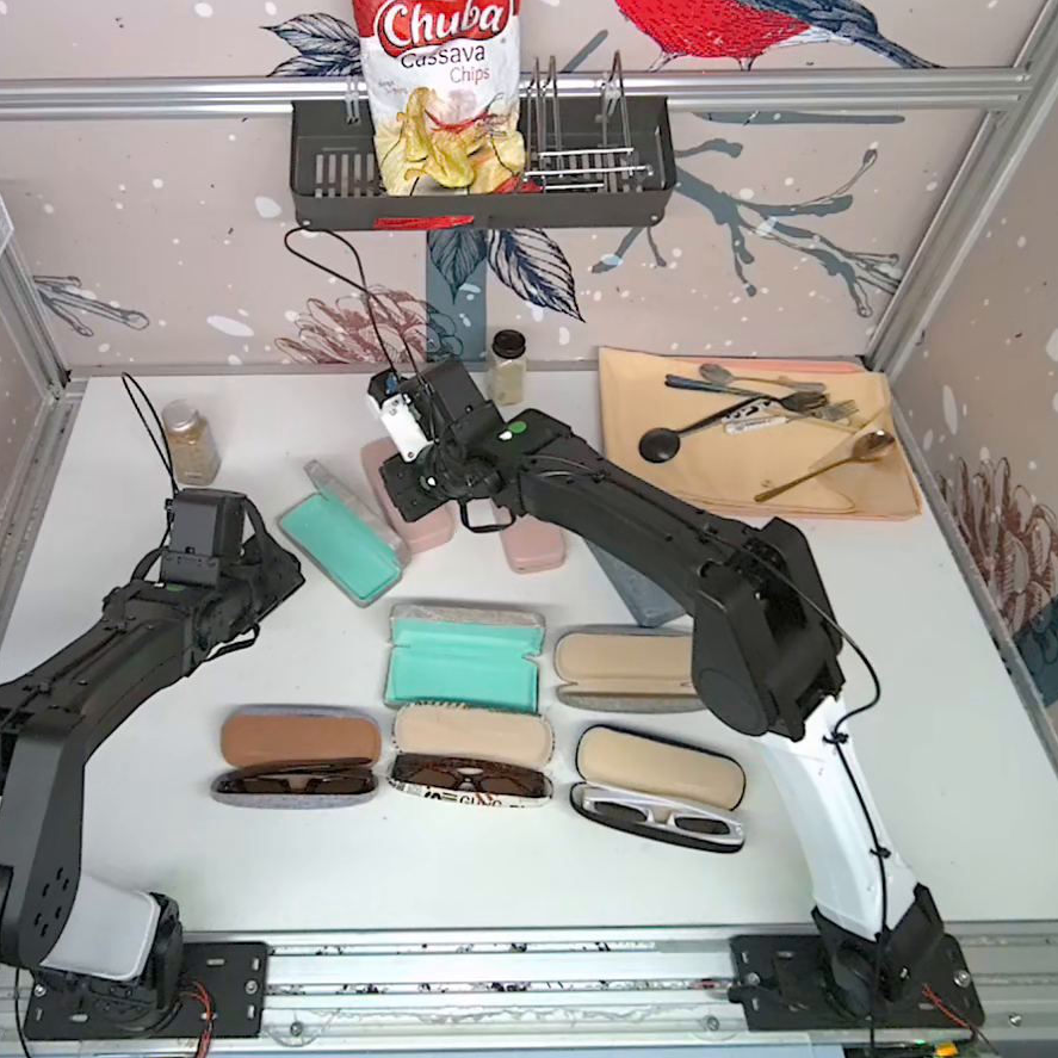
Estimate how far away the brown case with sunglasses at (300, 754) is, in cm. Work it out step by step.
Edge pixels: (216, 754), (384, 754)
Real size ≈ 16.9 cm
Apparent size = 384 - 216 = 168 px
Focal length ≈ 870 px
Depth = focal length * real size / apparent size = 870 * 16.9 / 168 = 87.5 cm
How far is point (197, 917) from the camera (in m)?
0.808
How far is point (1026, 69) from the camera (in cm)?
92.7
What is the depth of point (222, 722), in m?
0.874
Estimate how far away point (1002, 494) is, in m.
1.025
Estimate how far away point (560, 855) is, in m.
0.829
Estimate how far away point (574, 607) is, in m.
0.982
